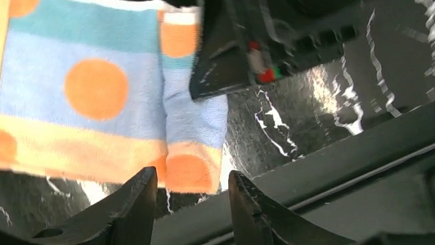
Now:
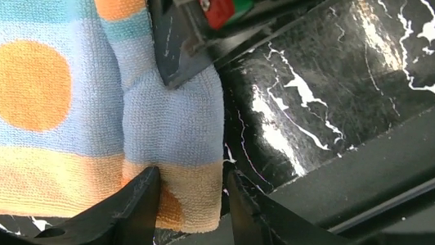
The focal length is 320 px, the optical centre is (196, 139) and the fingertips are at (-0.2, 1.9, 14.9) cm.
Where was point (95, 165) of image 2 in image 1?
[136, 145]
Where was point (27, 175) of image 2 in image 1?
[86, 148]
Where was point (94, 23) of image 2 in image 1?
[153, 56]
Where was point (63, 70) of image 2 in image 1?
[122, 82]
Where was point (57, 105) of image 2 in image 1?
[115, 103]
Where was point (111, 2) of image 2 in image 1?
[174, 46]
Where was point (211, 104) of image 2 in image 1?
[221, 115]
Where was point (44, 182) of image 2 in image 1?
[99, 154]
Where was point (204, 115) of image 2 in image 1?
[216, 121]
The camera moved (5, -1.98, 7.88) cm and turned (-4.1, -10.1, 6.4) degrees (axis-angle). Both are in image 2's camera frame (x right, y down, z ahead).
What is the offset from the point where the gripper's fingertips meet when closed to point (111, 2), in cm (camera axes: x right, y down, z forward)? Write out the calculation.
In image 1: (174, 46)
Lens distortion: small
With the camera's turn undone = (174, 46) rotated by (4.1, 10.1, -6.4) degrees = (219, 20)
Shift in x = 219 − 111 = 108 px
Pixels from centre = 219 − 196 = 23 px
Depth = (focal length × move right − pixels from centre × move ahead) / shift = (320 × 5 − 23 × 7.88) / 108 = (1600 − 181.24) / 108 = 1418.76 / 108 = 13.1 cm
Right of the camera = (x − centre x) × depth / focal length = (111 − 196) × 13.1 / 320 = -3.5 cm
Down from the camera = (y − centre y) × depth / focal length = (2 − 139) × 13.1 / 320 = -5.6 cm
From the fingertips = (right, down, depth) − fingertips = (-3.5, -5.6, 13.1) − (-0.2, 1.9, 14.9) = (-3.3, -7.5, -1.8) cm
If I closed now, would that point be between the fingertips? no
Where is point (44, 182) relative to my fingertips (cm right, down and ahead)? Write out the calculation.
In image 1: (99, 154)
Lens distortion: small
With the camera's turn undone = (99, 154) rotated by (4.1, 10.1, -6.4) degrees = (159, 138)
Shift in x = 159 − 44 = 115 px
Pixels from centre = 159 − 196 = -37 px
Depth = (focal length × move right − pixels from centre × move ahead) / shift = (320 × 5 − (-37) × 7.88) / 115 = (1600 − (-291.56)) / 115 = 1891.56 / 115 = 16.4 cm
Right of the camera = (x − centre x) × depth / focal length = (44 − 196) × 16.4 / 320 = -7.8 cm
Down from the camera = (y − centre y) × depth / focal length = (182 − 139) × 16.4 / 320 = 2.2 cm
From the fingertips = (right, down, depth) − fingertips = (-7.8, 2.2, 16.4) − (-0.2, 1.9, 14.9) = (-7.6, 0.3, 1.5) cm
If I closed now, would that point be between the fingertips? no
